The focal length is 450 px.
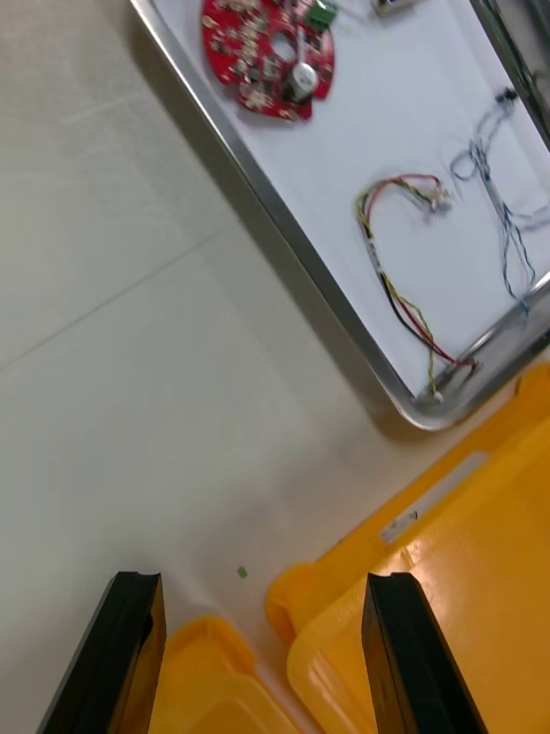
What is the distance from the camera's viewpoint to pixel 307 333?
0.304m

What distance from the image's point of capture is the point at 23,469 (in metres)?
0.256

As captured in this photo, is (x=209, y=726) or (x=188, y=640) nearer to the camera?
(x=209, y=726)

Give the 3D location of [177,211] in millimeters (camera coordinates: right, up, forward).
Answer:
(-54, 95, 276)

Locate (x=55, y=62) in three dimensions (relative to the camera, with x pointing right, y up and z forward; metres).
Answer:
(-0.119, 0.172, 0.253)

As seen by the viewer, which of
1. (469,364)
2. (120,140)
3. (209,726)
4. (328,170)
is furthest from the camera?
(469,364)

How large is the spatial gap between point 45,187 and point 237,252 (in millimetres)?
116

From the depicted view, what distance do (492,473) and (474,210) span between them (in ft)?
0.626

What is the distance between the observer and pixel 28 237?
25.2 cm

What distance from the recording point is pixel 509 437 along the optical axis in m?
0.304

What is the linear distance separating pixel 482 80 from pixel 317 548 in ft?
1.182

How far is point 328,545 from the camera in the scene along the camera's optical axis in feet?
1.034

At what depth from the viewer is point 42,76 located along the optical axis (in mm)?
252

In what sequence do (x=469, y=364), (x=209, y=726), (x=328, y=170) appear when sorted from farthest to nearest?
(x=469, y=364)
(x=328, y=170)
(x=209, y=726)

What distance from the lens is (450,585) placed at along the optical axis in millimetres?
343

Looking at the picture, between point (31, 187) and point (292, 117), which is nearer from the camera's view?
point (31, 187)

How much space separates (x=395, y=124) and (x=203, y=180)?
0.144 m

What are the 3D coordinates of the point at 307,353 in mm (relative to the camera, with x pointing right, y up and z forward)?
(28, 9, 304)

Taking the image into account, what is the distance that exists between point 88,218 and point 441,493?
0.274 meters

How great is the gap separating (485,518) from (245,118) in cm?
33.7

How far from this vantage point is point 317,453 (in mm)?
310

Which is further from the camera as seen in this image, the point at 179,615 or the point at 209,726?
the point at 179,615

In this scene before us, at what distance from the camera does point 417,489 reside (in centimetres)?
31.8
